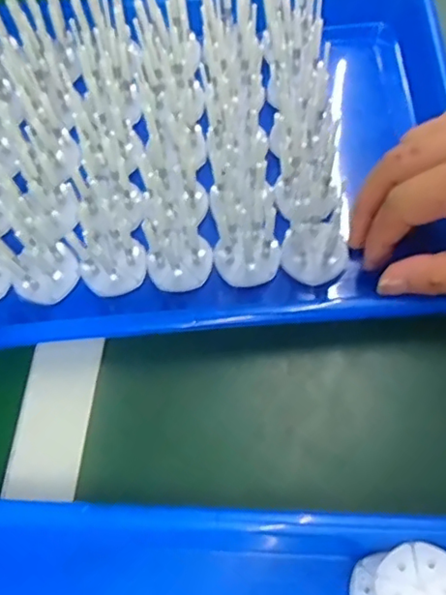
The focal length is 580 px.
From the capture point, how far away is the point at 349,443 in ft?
1.064

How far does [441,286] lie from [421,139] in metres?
0.076

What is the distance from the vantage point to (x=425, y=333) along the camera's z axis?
1.105 feet

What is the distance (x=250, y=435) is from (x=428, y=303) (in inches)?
4.81

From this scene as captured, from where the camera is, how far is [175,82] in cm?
39.1

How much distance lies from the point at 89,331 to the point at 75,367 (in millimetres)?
27

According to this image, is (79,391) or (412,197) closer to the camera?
(412,197)

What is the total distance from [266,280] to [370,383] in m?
0.085

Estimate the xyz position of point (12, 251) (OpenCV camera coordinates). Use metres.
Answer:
(-0.123, -0.026, 0.343)

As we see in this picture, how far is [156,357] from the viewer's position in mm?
333

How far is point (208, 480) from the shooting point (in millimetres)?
318

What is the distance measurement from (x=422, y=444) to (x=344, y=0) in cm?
30.5

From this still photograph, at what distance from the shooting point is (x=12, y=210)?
35.0 centimetres

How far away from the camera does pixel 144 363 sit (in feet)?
1.091

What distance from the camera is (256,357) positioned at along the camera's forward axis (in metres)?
0.339

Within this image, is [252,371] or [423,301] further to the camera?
[252,371]

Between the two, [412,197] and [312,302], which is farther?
[312,302]

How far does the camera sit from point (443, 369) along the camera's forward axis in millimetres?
326

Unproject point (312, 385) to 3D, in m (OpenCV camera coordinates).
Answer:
(0.053, 0.052, 0.335)

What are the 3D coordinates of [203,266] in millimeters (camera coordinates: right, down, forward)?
(-11, -17, 344)

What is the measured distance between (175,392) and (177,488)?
2.10 inches
